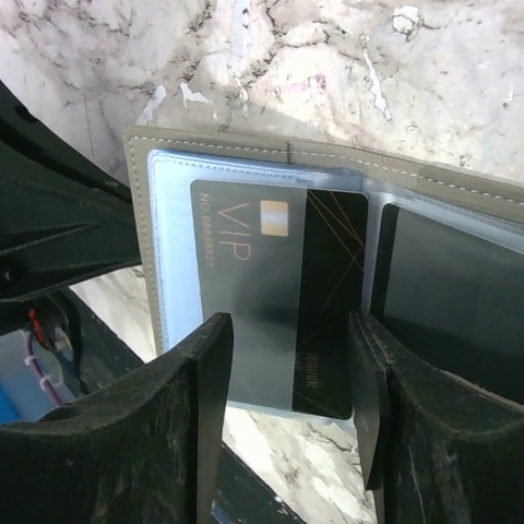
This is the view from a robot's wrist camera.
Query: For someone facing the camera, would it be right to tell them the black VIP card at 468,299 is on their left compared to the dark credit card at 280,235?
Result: yes
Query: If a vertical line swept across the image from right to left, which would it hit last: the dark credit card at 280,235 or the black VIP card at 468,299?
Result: the dark credit card
